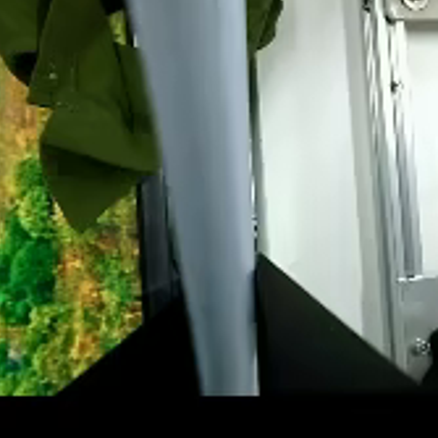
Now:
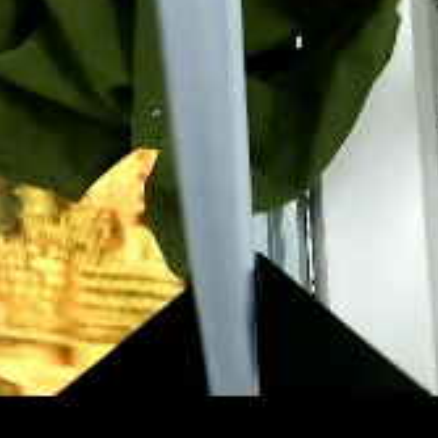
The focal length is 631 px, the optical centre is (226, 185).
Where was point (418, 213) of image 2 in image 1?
[343, 84]
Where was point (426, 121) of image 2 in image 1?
[349, 2]
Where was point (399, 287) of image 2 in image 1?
[327, 149]
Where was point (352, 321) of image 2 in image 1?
[286, 178]
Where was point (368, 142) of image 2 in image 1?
[297, 20]
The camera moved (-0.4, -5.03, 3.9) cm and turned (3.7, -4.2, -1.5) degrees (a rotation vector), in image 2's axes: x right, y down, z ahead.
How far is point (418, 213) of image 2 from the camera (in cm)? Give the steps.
Match in image 1: (343, 84)
Lens distortion: small
With the camera's turn undone = (343, 84) rotated by (-3.7, 4.2, 1.5) degrees = (393, 128)
Shift in y = 128 − 213 = -85 px
Pixels from centre = 128 − 185 = -57 px
Depth = (focal length × move down − pixels from centre × move ahead) ÷ shift = (631 × (-5.03) − (-57) × 3.9) ÷ (-85) = (-3173.93 − (-222.3)) ÷ (-85) = -2951.63 ÷ (-85) = 34.7 cm
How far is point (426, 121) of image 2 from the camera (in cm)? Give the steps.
Match in image 1: (349, 2)
Lens distortion: small
With the camera's turn undone = (349, 2) rotated by (-3.7, 4.2, 1.5) degrees = (400, 47)
Shift in y = 47 − 121 = -74 px
Pixels from centre = 47 − 185 = -138 px
Depth = (focal length × move down − pixels from centre × move ahead) ÷ shift = (631 × (-5.03) − (-138) × 3.9) ÷ (-74) = (-3173.93 − (-538.2)) ÷ (-74) = -2635.73 ÷ (-74) = 35.6 cm
